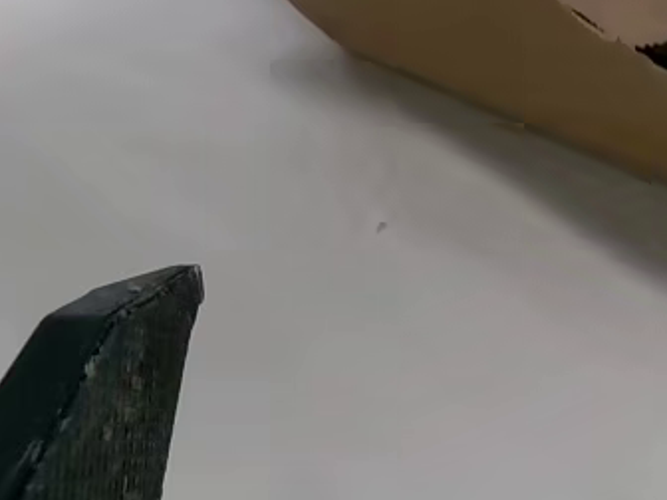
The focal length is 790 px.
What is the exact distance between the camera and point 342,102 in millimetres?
313

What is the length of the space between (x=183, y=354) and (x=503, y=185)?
20.2 centimetres

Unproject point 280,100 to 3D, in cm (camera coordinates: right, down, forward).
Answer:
(-2.0, -6.0, 31.5)

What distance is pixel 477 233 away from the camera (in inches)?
10.56

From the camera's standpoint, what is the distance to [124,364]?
0.08 metres

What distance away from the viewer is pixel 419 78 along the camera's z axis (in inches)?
12.21

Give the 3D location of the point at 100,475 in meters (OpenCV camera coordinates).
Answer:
(-0.021, 0.020, 0.073)

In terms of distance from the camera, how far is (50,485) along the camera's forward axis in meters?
0.06

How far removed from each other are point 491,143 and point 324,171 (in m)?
0.06

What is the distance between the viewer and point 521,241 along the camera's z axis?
0.27m

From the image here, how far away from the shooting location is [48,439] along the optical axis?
0.06 meters

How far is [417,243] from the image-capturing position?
0.879ft

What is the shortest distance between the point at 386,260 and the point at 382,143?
0.182ft

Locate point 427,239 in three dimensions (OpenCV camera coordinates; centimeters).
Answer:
(3.3, -0.4, 26.9)

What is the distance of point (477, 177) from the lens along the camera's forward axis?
284 mm
